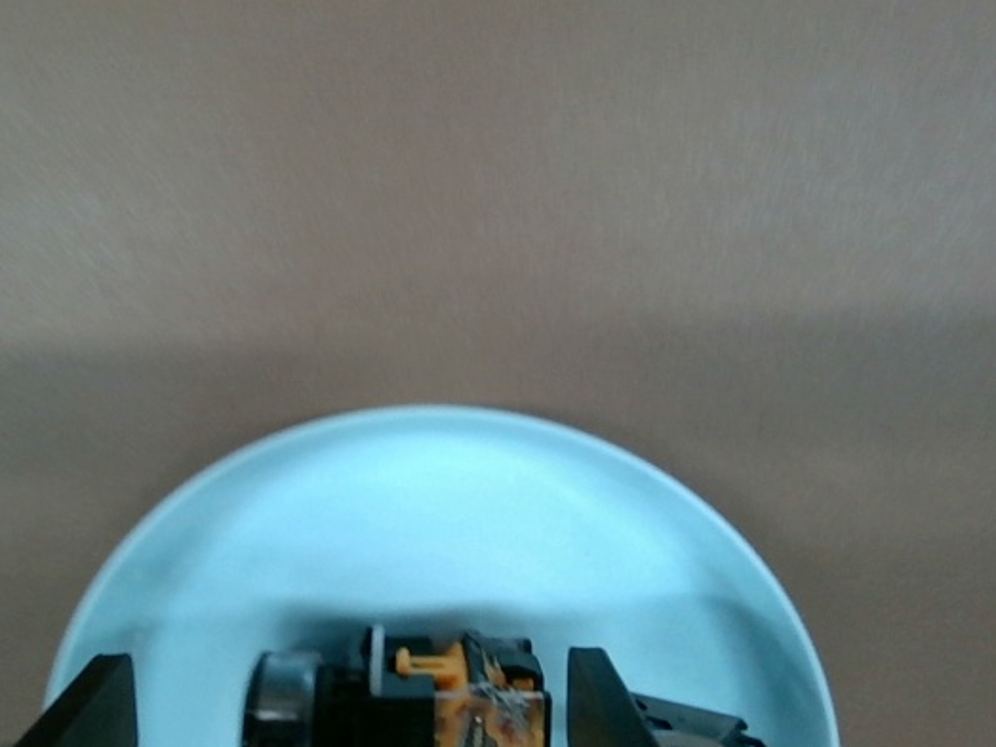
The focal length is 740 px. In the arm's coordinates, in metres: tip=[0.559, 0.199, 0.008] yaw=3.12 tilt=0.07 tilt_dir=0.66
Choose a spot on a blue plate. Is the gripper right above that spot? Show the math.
Blue plate: at (440, 521)
Where the gripper would land: (355, 666)
Error right in the picture: about 0.018 m
Error up in the picture: about 0.027 m
Picture right, in the arm's axes = (cos(yaw), sin(yaw)) = (cos(3.12), sin(3.12)) = (-1.000, 0.022)
Picture up, in the arm's axes = (-sin(yaw), cos(yaw)) = (-0.022, -1.000)
Move = error right * picture right + error up * picture up = 0.018 * (-1.000, 0.022) + 0.027 * (-0.022, -1.000) = (-0.019, -0.027) m
Goal = tip + move = (0.559, 0.199) + (-0.019, -0.027) = (0.540, 0.172) m
Length of the move = sqrt((-0.019)^2 + (-0.027)^2) = 0.033 m
Lined up (within 0.02 m)? 0.033 >= 0.02, so no
